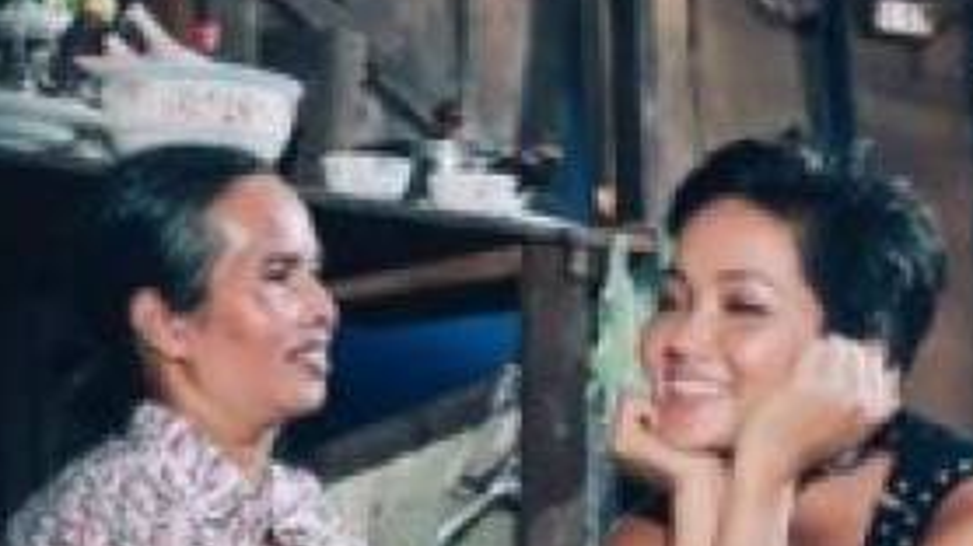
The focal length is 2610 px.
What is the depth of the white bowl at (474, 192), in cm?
519.9
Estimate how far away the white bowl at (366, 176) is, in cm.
511.3
